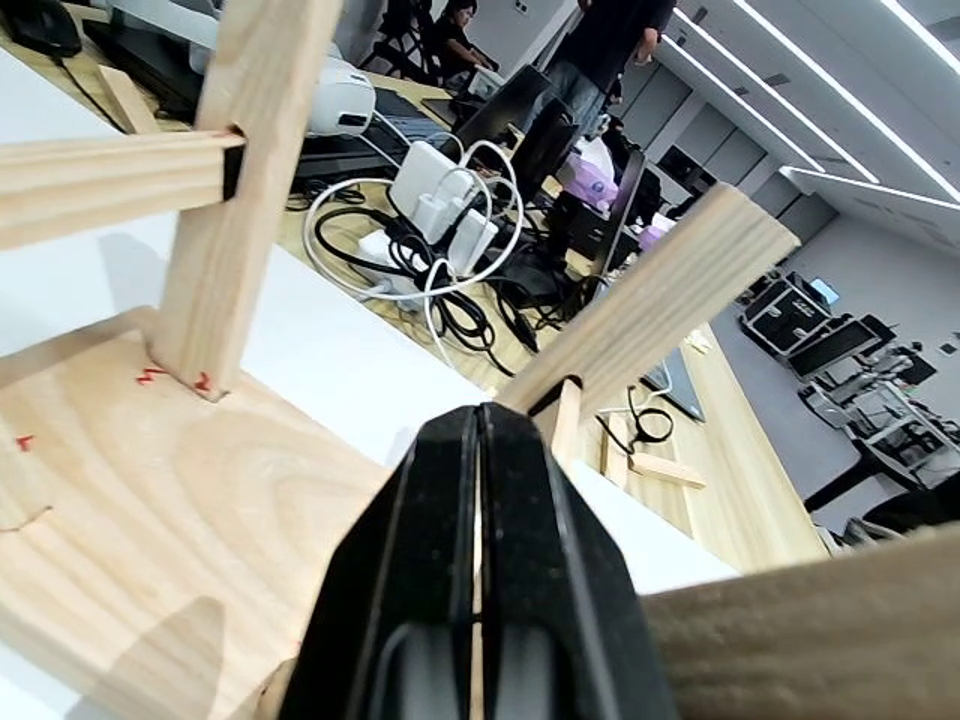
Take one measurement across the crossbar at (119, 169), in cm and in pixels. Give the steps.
Physical span: about 2.4 cm
Endpoints: (117, 137), (123, 221)
Span in the image = sqrt((123 - 117)^2 + (221 - 137)^2) = 84 px
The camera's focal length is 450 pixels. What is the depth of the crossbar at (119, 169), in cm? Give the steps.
Depth = focal length * physical span / span in the image = 450 * 2.4 / 84 = 12.9 cm
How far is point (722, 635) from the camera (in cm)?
6.8
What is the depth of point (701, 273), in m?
0.202
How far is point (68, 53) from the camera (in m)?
0.411
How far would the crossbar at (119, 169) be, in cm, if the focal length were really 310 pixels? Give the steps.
Depth = focal length * physical span / span in the image = 310 * 2.4 / 84 = 8.9 cm
